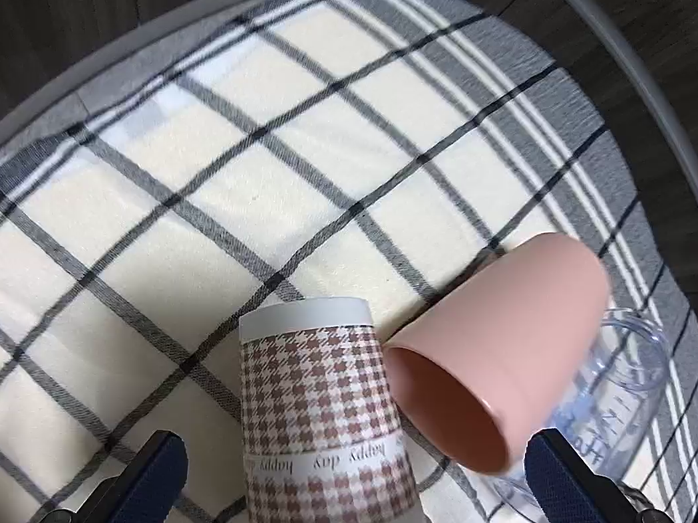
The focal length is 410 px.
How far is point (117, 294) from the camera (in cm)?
15.8
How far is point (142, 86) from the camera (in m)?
0.17
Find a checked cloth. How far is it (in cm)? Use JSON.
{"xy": [366, 140], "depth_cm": 20.0}
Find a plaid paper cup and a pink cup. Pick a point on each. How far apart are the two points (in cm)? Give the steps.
Plaid paper cup: pixel (333, 500), depth ~ 11.9 cm
Pink cup: pixel (480, 371), depth ~ 13.5 cm
Gap in the image plane ~ 6.3 cm
Depth gap = 13.5 - 11.9 = 1.6 cm
Distance = sqrt(gap in the image plane**2 + depth gap**2) = sqrt(6.3**2 + 1.6**2) = 6.5 cm
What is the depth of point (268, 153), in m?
0.18
